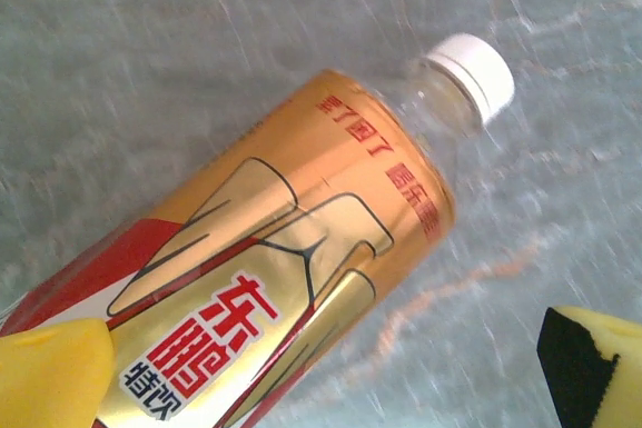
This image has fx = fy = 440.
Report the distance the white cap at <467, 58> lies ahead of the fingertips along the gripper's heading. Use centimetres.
6.7
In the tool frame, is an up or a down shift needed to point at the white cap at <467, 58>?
up
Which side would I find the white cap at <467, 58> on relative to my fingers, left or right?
right
